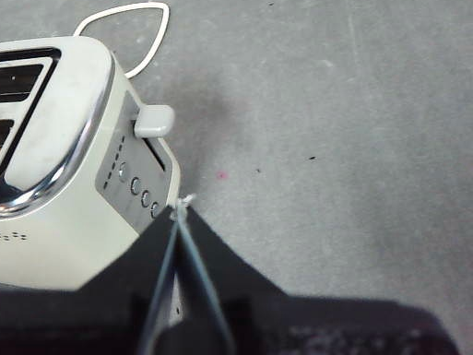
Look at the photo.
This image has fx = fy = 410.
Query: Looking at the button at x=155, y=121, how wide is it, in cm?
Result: 2.9 centimeters
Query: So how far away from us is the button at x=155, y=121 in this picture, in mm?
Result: 310 millimeters
